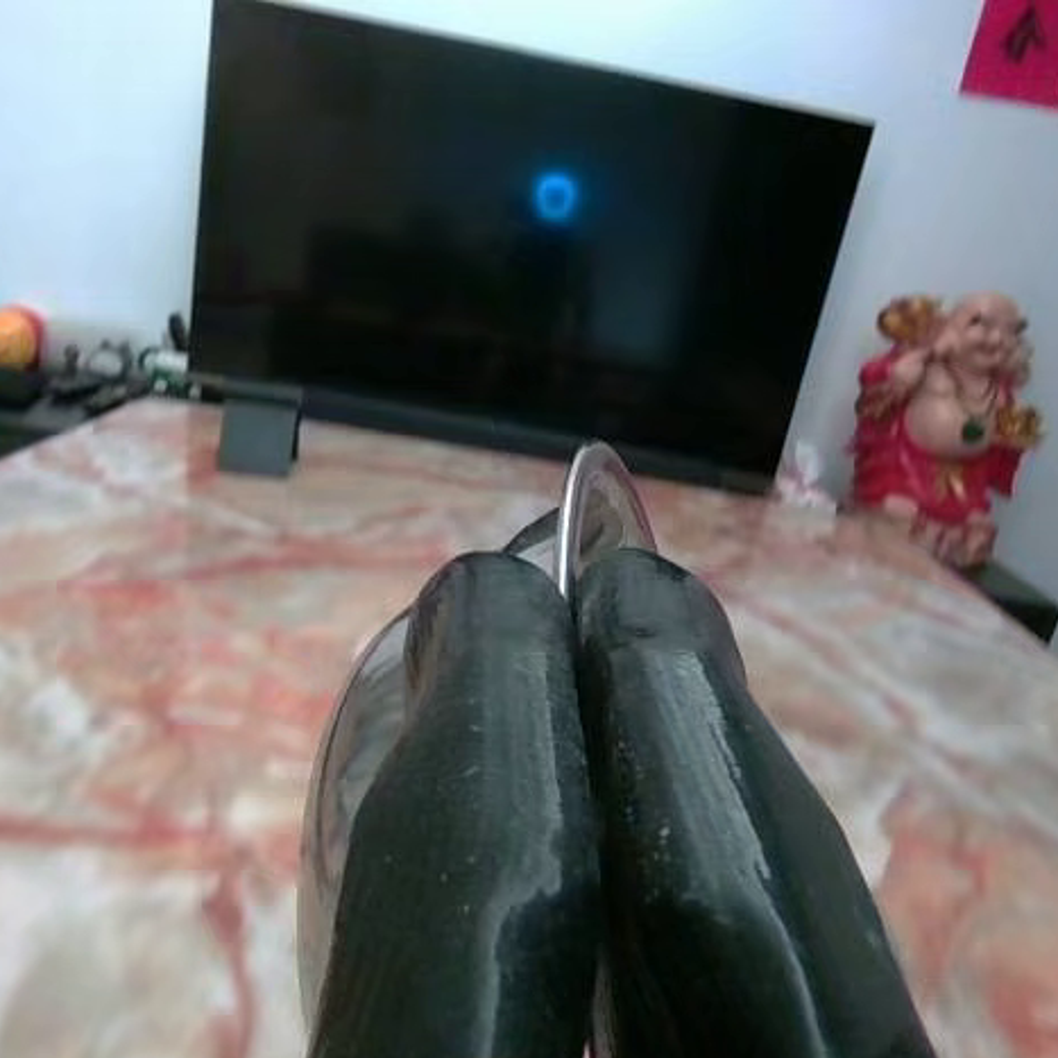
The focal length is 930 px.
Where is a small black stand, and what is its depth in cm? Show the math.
Pixel: (257, 429)
Edge pixels: (255, 474), (264, 389)
Span in pixels = √((264 - 255)² + (474 - 389)²) = 85 px
True span ≈ 7.7 cm
Depth = focal length · true span / span in pixels = 930 · 7.7 / 85 = 84.2 cm
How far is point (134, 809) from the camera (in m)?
0.374
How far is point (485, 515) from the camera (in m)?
0.823
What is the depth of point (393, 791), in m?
0.064
